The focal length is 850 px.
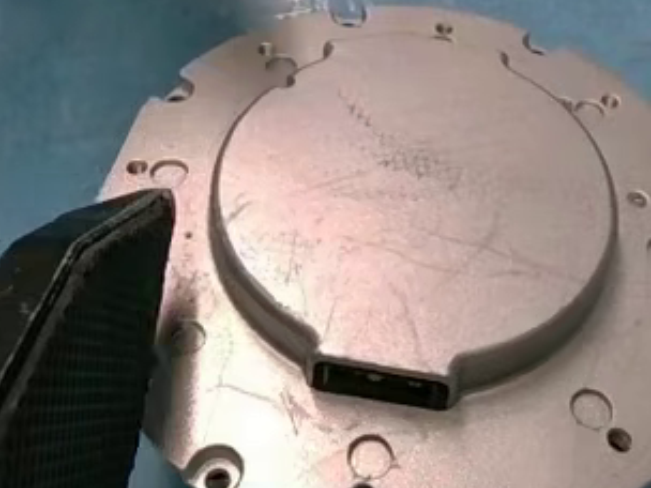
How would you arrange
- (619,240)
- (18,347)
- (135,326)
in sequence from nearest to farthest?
(18,347) → (135,326) → (619,240)

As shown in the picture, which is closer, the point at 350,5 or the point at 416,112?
the point at 416,112

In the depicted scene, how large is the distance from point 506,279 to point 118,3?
0.480ft

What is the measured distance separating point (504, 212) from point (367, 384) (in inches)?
1.03

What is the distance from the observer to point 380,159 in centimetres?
10.7

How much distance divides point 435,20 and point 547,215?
0.158 feet

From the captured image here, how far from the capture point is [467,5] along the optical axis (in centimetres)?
20.0

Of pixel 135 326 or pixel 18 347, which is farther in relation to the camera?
pixel 135 326

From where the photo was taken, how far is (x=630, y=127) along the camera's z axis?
0.390 ft

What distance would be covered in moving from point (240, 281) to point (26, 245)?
0.089ft

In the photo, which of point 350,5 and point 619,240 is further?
point 350,5

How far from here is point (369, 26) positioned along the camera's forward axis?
130 millimetres

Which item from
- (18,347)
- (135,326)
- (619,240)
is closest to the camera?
(18,347)

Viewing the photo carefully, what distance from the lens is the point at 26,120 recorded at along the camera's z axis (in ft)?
0.611

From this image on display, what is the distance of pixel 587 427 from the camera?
0.101 m

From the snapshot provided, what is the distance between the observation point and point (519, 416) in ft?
0.326

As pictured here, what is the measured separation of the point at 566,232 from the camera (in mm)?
101

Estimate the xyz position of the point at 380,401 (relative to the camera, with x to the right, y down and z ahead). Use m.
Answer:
(0.006, 0.017, 0.097)

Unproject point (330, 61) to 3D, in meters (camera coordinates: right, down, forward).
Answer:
(0.001, -0.026, 0.118)

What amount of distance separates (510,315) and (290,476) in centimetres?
3.0

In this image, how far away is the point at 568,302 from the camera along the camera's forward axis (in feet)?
0.323

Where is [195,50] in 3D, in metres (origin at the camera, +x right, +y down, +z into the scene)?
(-0.030, -0.046, 0.197)

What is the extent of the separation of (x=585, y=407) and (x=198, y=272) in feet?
0.165
